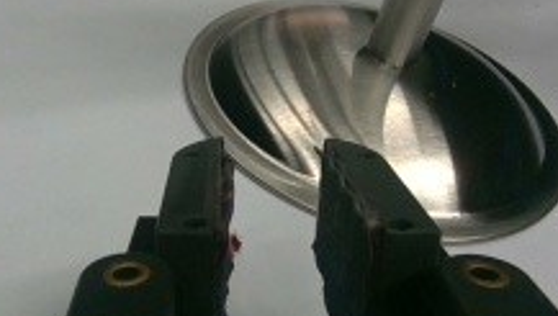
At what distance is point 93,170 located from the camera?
16.4 centimetres

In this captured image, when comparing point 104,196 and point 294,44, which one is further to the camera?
point 294,44

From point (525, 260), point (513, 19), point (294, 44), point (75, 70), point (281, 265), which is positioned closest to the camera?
point (281, 265)

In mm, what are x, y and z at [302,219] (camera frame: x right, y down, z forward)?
(6, 19, 169)

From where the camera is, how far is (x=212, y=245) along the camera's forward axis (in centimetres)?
7.6

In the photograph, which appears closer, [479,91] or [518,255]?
[518,255]

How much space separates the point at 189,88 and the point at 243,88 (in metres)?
0.019

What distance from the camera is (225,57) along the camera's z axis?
0.700ft

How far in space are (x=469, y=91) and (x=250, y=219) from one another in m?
0.116

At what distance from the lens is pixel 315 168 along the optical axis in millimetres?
181

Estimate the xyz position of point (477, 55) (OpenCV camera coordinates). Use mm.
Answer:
(87, -45, 258)

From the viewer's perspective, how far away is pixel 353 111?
0.667ft

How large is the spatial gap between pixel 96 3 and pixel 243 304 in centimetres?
15.7

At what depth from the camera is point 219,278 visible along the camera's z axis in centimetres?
8.0

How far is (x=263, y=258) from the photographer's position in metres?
0.155

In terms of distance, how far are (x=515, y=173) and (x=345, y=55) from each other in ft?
0.253

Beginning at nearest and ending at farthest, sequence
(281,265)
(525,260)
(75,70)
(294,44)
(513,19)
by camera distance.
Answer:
(281,265) < (525,260) < (75,70) < (294,44) < (513,19)

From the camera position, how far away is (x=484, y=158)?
203 mm

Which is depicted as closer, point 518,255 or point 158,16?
point 518,255

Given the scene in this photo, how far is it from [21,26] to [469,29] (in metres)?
0.210

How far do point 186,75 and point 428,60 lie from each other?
0.101 metres

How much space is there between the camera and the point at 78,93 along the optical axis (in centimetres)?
18.9

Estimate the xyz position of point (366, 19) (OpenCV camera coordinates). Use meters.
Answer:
(0.039, -0.063, 0.261)
